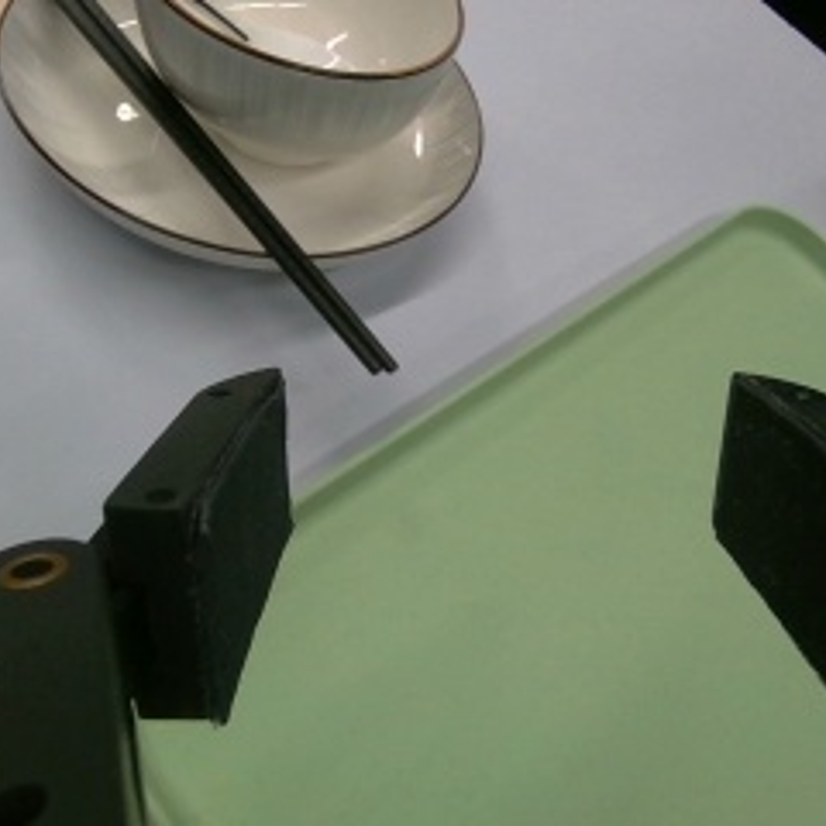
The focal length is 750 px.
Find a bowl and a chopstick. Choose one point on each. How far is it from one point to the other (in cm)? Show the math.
Bowl: pixel (304, 77), depth ≈ 23.3 cm
Chopstick: pixel (108, 43), depth ≈ 25.9 cm
Offset in the image plane ≈ 7.7 cm
Depth offset = 25.9 - 23.3 = 2.6 cm
Straight-line distance = √(offset in the image plane² + depth offset²) = √(7.7² + 2.6²) = 8.1 cm
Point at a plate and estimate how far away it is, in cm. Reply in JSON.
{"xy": [356, 204], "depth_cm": 29.5}
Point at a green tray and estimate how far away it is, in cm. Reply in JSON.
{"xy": [528, 665], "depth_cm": 22.6}
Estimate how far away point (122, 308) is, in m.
0.252
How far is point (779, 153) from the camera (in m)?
0.424
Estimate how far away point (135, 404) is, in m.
0.236
